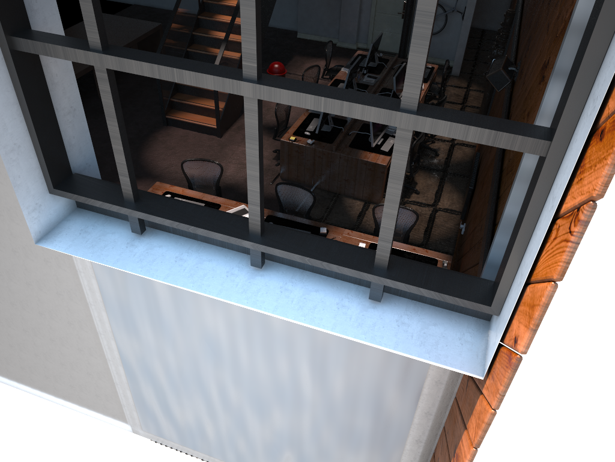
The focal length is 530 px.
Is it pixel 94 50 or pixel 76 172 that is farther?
pixel 76 172

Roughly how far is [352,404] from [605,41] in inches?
114

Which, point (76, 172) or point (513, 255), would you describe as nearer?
point (513, 255)

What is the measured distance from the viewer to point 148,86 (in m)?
11.3

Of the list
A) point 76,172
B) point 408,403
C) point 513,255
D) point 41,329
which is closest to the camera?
point 513,255

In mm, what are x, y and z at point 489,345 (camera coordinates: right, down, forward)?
(806, 507, 2362)

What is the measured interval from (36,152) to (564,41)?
7.96ft

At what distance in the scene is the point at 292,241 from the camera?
2.55 metres

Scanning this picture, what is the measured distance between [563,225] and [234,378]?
9.99ft

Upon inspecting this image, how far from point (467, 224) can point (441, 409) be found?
411cm

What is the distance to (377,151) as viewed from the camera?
8.26m

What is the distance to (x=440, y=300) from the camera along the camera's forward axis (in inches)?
92.6

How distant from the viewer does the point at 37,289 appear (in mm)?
4289

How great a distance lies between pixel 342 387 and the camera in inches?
145

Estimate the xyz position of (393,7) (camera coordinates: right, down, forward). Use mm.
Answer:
(2032, -5297, 12645)

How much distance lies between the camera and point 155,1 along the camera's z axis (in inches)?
593

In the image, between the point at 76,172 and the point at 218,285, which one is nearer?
the point at 218,285

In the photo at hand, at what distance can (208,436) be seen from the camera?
4.85 metres

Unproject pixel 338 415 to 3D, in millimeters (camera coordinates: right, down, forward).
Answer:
(227, 1358, 3917)

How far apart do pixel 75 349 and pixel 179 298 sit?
1630mm

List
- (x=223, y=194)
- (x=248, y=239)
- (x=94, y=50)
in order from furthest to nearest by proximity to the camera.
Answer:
(x=223, y=194) → (x=248, y=239) → (x=94, y=50)

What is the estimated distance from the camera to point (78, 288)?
4065 mm

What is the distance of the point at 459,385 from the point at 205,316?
5.71 feet
